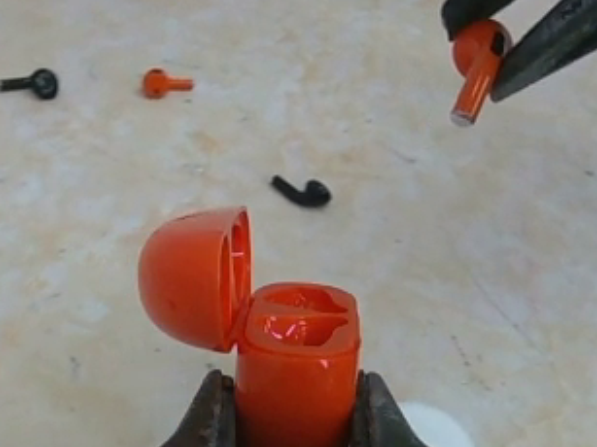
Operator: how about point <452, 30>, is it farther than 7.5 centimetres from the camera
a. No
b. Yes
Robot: b. Yes
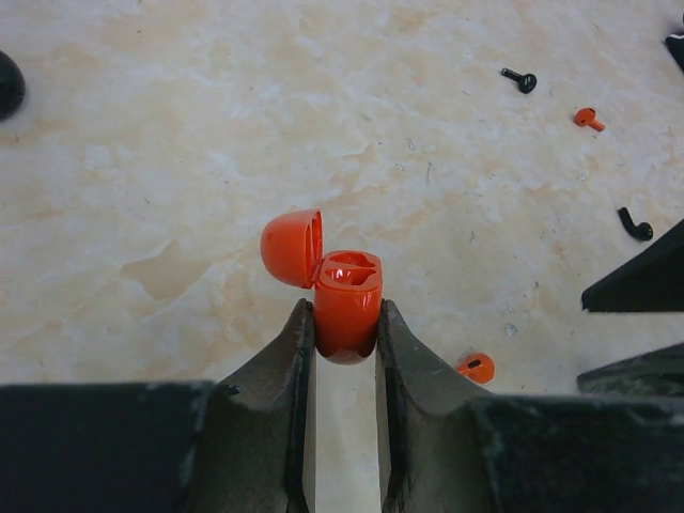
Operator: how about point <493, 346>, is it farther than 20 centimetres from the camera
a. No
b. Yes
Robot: b. Yes
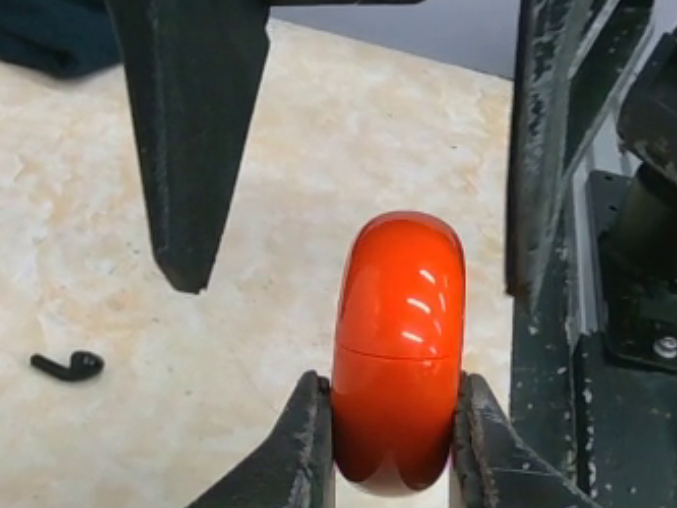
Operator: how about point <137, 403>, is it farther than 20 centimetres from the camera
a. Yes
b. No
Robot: a. Yes
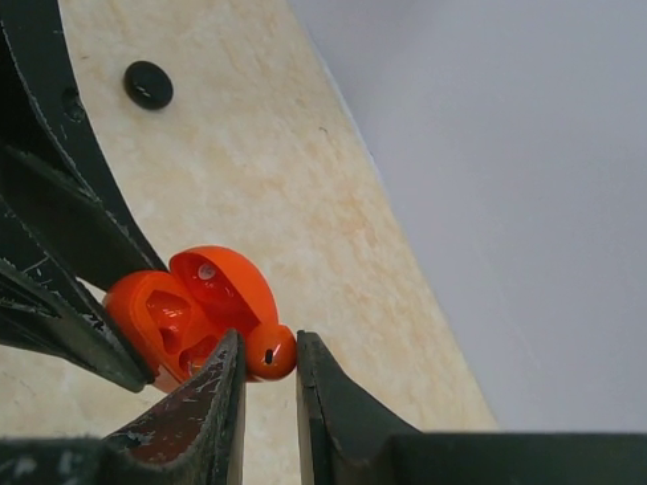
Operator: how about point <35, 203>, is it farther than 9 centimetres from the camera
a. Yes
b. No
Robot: a. Yes
